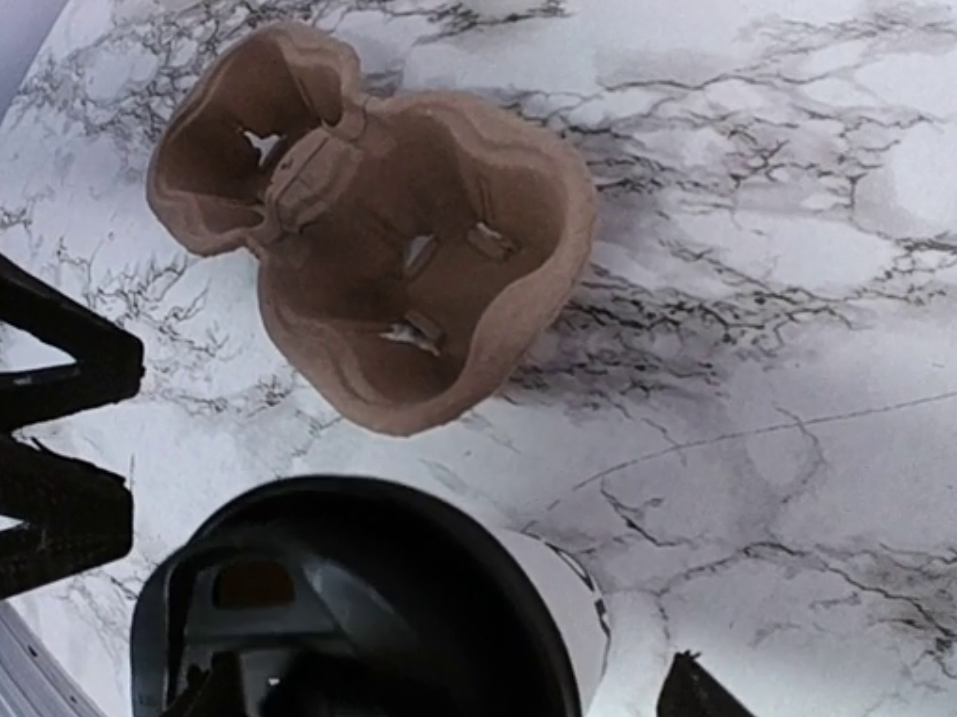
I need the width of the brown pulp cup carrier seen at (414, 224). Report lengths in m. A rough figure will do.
0.10
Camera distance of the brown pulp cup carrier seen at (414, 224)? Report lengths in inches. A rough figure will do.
9
